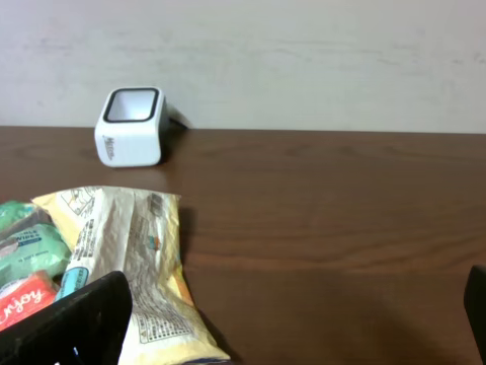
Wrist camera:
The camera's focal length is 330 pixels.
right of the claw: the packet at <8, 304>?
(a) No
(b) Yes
a
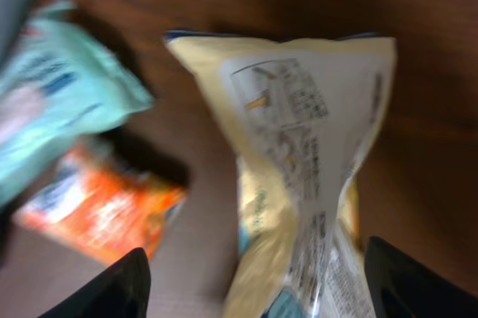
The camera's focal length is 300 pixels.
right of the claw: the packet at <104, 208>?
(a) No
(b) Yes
a
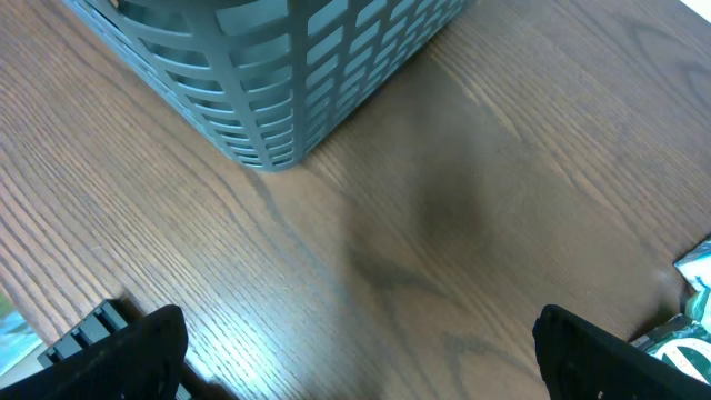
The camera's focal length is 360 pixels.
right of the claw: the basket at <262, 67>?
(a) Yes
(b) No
b
